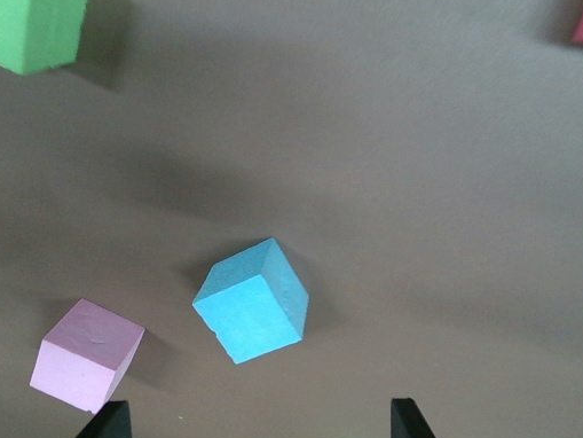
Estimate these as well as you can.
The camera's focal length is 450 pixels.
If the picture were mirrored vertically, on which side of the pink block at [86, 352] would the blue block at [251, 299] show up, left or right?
right

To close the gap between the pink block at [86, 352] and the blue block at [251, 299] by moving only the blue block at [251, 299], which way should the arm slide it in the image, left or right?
left

